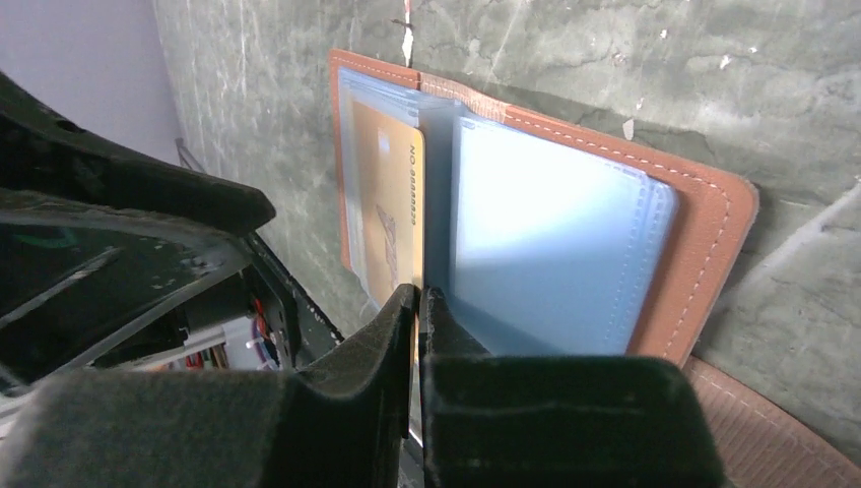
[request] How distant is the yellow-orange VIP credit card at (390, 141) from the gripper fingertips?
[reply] 5.2cm
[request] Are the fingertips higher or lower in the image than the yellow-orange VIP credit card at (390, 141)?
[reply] lower
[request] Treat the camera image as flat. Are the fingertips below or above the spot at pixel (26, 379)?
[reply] above
